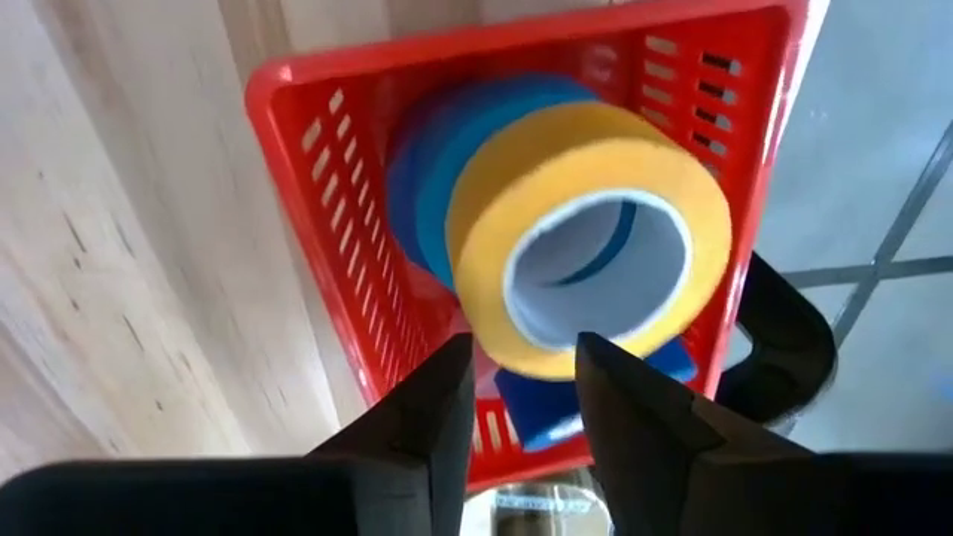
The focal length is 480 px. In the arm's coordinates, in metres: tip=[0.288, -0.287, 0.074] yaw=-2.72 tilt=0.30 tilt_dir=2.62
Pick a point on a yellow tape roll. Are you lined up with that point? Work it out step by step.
Yellow tape roll: pixel (597, 237)
Where the gripper would land: (532, 348)
Offset right in the image ≈ 0.021 m
Offset up in the image ≈ 0.016 m
Image right, in the arm's axes = (cos(yaw), sin(yaw)) = (cos(-2.72), sin(-2.72)) = (-0.912, -0.409)
Image up, in the arm's axes = (-sin(yaw), cos(yaw)) = (0.409, -0.912)
Move = offset right · image right + offset up · image up = 0.021 · (-0.912, -0.409) + 0.016 · (0.409, -0.912) = (-0.013, -0.023) m
Target = tip + move = (0.288, -0.287) + (-0.013, -0.023) = (0.275, -0.310) m
Length of the move = √((-0.013)² + (-0.023)²) = 0.026 m
Lined up (within 0.02 m)? 0.026 ≥ 0.02, so no
